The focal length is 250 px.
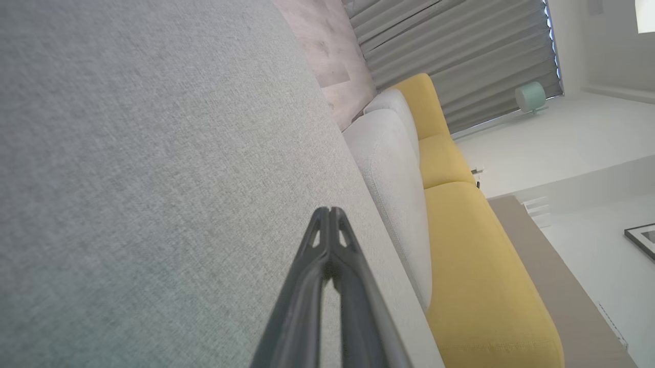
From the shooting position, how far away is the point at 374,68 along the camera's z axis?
3.331 metres

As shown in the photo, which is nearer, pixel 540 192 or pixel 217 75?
pixel 217 75

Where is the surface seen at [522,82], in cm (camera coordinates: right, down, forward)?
(239.1, -138.0, 296.6)

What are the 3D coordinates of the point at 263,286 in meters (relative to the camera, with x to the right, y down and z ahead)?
(-0.040, 0.058, 0.156)

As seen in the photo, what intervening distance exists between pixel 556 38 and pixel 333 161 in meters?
3.903

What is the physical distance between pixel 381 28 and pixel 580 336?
3472 mm

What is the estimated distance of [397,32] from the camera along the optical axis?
3083 mm

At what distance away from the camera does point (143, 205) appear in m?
0.113

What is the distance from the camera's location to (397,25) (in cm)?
305.0

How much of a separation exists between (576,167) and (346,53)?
207.2 centimetres

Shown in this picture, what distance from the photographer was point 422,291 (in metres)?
0.758

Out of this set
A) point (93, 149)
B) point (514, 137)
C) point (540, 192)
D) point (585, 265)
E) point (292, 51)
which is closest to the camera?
point (93, 149)

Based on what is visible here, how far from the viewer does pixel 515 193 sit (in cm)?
173.8

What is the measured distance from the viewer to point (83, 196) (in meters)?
0.095

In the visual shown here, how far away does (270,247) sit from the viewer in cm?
17.1

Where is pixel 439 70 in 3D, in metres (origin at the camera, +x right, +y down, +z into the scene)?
(1.436, -1.593, 3.142)

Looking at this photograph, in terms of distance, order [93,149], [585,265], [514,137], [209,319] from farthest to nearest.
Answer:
[514,137]
[585,265]
[209,319]
[93,149]

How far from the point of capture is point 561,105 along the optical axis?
269.5cm

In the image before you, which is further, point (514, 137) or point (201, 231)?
point (514, 137)

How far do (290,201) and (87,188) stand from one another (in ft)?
0.416

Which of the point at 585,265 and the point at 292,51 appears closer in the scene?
the point at 292,51

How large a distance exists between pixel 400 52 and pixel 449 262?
305.3 cm

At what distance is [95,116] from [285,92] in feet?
0.587
